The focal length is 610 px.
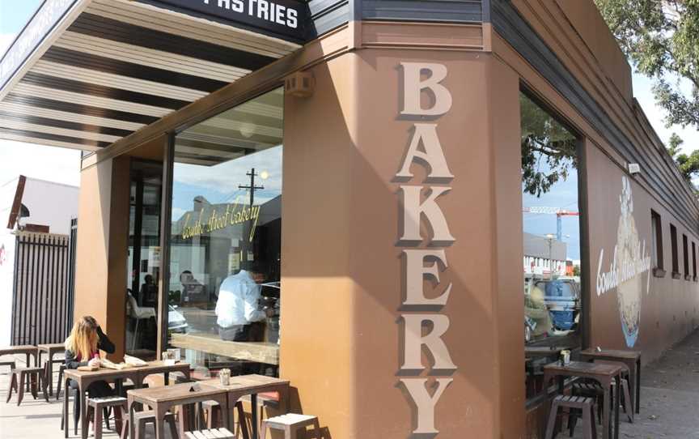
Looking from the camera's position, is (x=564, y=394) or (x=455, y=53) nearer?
(x=455, y=53)

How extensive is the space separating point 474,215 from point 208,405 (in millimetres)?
2787

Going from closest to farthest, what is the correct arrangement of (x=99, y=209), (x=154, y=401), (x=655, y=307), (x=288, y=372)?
(x=154, y=401) → (x=288, y=372) → (x=99, y=209) → (x=655, y=307)

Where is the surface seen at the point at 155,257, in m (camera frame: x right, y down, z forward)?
(-2.85, 0.57, 8.93)

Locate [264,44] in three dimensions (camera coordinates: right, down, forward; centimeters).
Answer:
(-72, -148, 513)

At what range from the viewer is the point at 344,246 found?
4.70 m

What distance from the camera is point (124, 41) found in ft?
16.0

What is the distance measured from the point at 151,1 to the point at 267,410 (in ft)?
11.2

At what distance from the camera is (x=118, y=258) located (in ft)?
29.5

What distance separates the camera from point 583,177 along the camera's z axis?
7688mm

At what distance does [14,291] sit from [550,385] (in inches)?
436

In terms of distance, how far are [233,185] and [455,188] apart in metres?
2.81

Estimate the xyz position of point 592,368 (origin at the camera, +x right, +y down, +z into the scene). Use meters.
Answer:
(2.28, 1.39, 5.70)

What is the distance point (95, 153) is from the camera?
9.38 metres

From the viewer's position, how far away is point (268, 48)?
17.1 ft

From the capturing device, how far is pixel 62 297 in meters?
13.2

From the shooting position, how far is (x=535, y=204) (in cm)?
621

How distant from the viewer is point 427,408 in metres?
4.55

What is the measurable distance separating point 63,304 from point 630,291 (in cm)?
1137

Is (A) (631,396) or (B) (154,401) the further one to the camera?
(A) (631,396)

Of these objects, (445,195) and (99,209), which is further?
(99,209)

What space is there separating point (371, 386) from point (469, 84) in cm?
248

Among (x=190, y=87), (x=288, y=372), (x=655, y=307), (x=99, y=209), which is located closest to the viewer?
(x=288, y=372)
